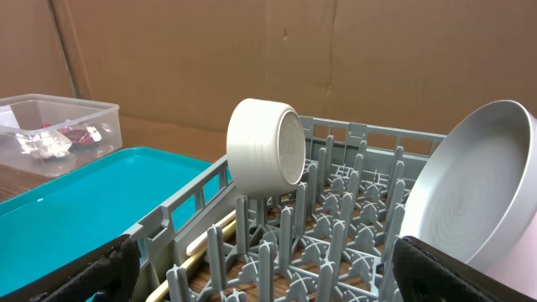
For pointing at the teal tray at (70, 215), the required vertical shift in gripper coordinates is down.
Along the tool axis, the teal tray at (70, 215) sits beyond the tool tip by 25 cm.
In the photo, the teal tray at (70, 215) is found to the left of the gripper.
